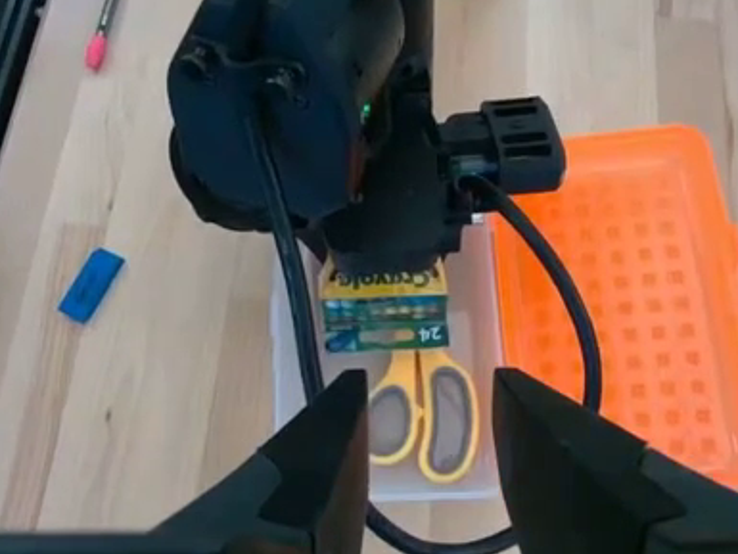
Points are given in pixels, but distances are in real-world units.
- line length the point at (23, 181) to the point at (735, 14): 535 mm
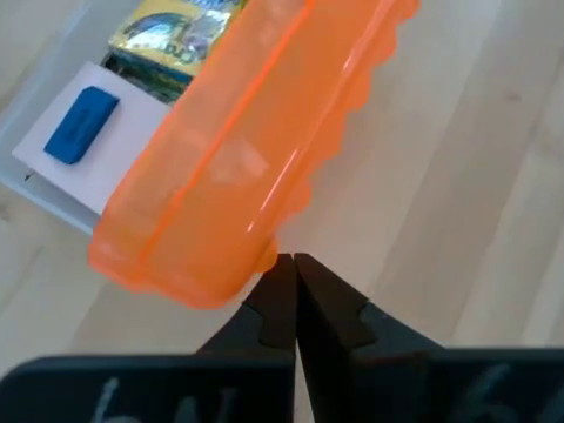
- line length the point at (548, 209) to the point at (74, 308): 285 mm
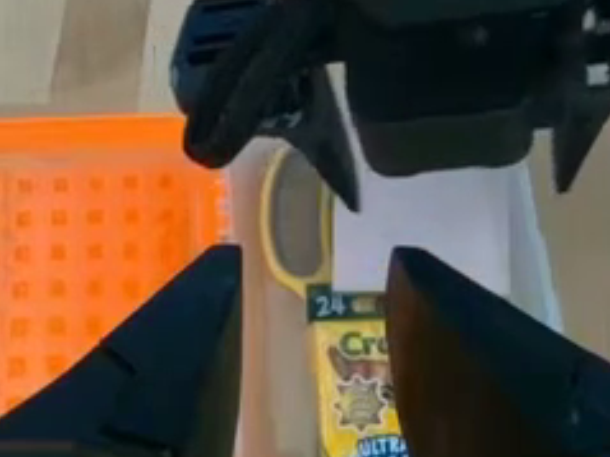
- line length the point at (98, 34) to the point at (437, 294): 373 mm
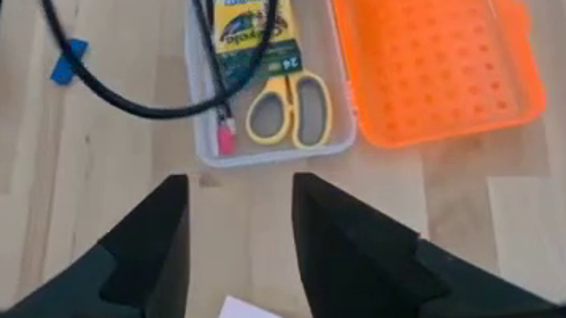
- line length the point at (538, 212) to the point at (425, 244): 399 mm
